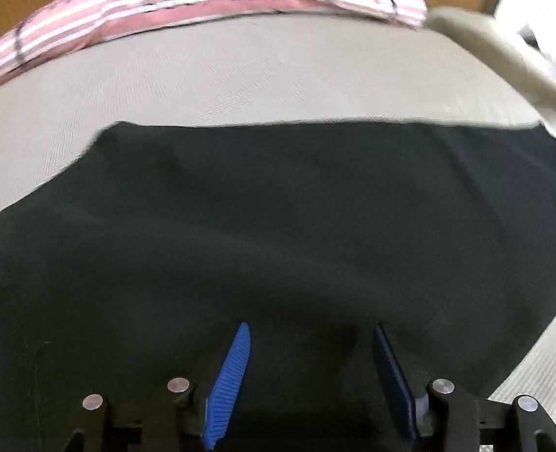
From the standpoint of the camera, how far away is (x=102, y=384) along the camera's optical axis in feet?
0.33

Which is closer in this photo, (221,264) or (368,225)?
(221,264)

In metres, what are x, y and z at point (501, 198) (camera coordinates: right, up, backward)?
(0.185, 0.027, -0.200)

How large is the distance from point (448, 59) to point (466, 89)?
11.2cm

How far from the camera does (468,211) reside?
184mm

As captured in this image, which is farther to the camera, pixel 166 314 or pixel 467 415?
pixel 166 314

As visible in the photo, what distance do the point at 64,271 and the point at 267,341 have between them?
0.11 meters

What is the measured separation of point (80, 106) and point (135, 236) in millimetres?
181

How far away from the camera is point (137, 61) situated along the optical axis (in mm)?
266

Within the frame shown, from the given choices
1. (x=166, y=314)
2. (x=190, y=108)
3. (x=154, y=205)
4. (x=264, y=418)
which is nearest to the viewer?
(x=264, y=418)

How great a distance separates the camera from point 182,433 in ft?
0.19

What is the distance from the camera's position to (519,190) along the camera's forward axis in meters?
0.21

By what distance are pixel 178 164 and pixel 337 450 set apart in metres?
0.17

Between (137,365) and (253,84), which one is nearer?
(137,365)

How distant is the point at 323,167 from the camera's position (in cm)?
19.2

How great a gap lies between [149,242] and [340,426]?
0.12 metres

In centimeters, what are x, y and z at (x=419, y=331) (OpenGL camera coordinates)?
(6.9, -5.2, -12.9)

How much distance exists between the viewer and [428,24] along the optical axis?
1.685ft

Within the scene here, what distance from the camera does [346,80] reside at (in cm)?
27.2

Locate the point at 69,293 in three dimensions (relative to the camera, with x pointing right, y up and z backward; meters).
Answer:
(-0.105, -0.031, -0.121)

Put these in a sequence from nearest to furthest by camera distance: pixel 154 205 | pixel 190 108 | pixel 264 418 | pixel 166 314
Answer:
1. pixel 264 418
2. pixel 166 314
3. pixel 154 205
4. pixel 190 108

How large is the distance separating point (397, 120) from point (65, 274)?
272 millimetres

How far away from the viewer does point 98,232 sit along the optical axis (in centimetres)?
14.1
